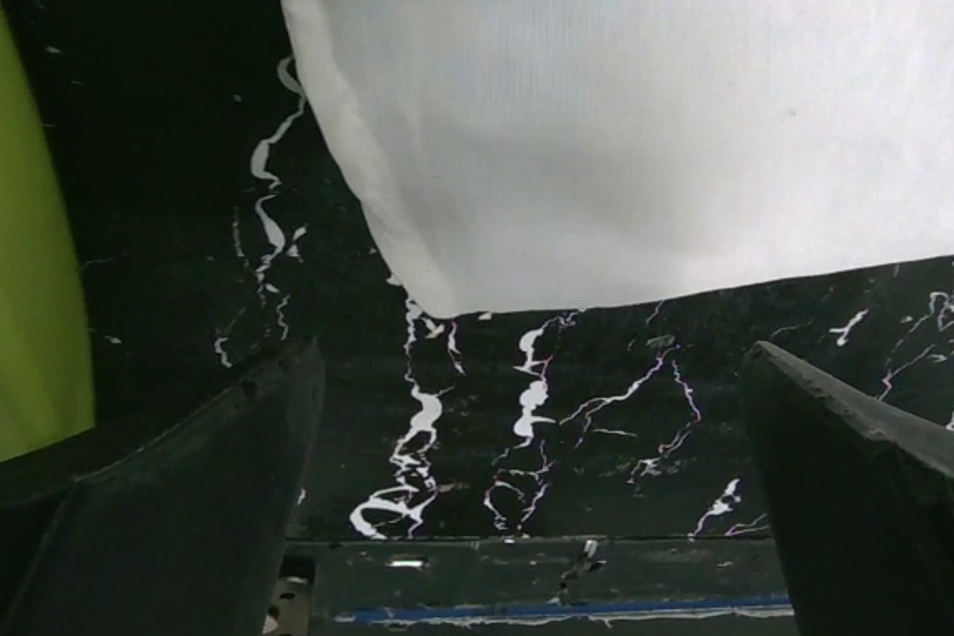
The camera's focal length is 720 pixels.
- In gripper-forward terms, how far away is the white cloth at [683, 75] from the tips, in mm? Tell me briefly.
- 51 millimeters or so.
- So if I just push forward from here, do I pass within 20 millimeters of the white cloth?
- nope
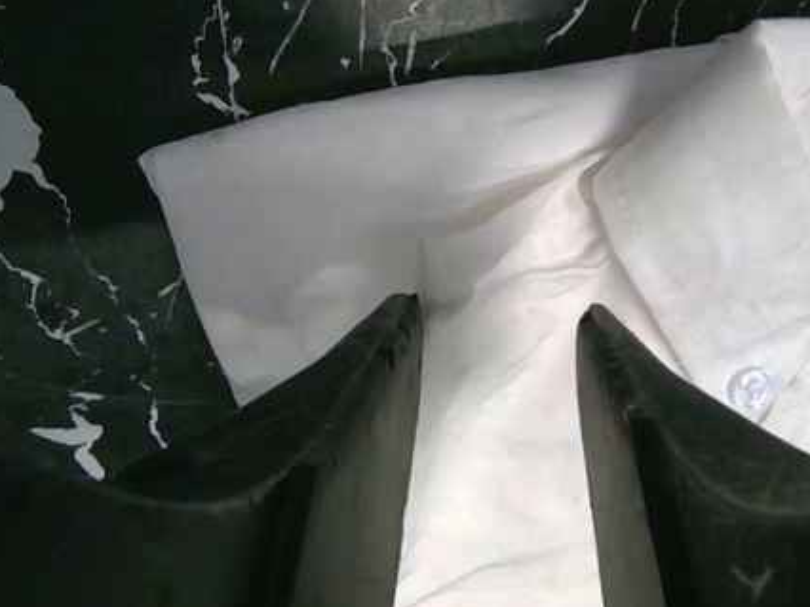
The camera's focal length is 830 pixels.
- In gripper-forward terms, how far away is the white cloth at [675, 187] from the tips, in mm? Tell me briefly.
- 28 millimeters or so.
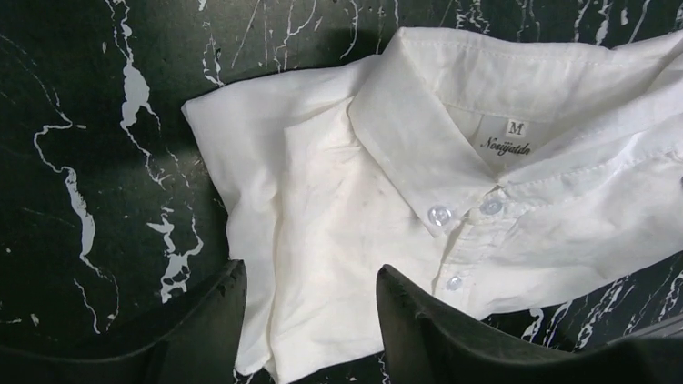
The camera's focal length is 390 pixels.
- In gripper-forward terms, how far away is the white cloth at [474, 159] from the tips, in mm? Tell me briefly.
- 73 millimeters or so.
